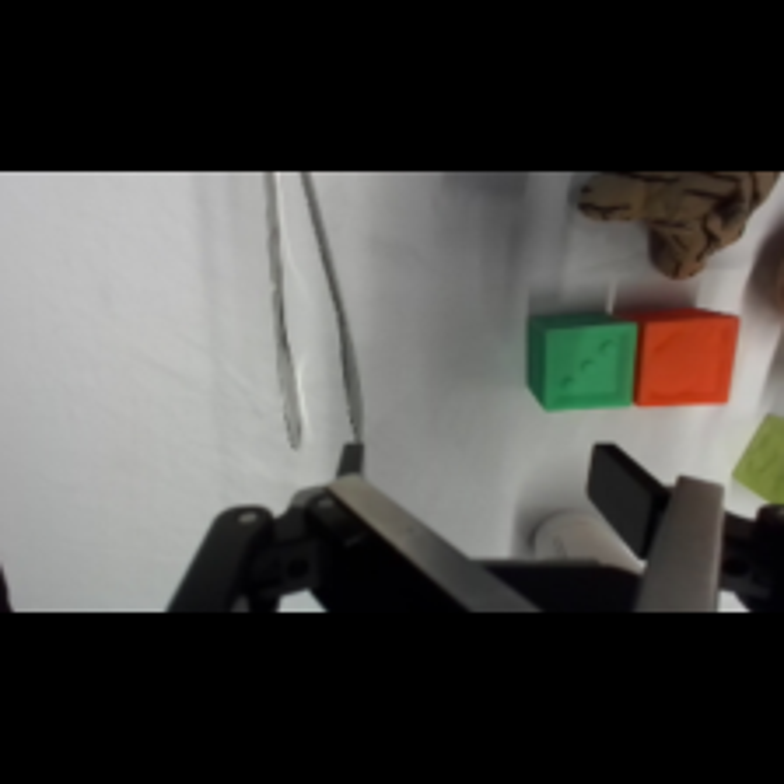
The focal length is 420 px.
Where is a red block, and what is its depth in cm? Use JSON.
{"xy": [687, 355], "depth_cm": 26.1}
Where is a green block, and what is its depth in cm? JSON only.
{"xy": [582, 358], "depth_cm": 26.4}
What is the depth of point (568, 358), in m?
0.27
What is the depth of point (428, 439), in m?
0.35
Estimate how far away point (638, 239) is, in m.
0.29
